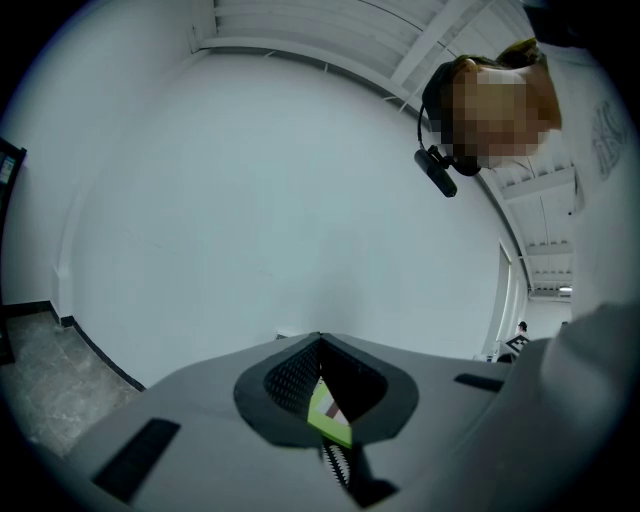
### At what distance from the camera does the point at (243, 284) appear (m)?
0.586 m

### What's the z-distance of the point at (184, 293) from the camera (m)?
0.518 m

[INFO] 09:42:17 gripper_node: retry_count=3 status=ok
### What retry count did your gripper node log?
The logged retry count is 3.

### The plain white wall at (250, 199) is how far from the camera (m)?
0.620 m

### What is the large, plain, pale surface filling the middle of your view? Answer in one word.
Wall

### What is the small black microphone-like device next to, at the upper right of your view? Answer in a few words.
The person's face

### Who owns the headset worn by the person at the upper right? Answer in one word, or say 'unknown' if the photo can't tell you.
Unknown

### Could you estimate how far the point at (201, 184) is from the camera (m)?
0.567 m

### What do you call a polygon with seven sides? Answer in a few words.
A heptagon

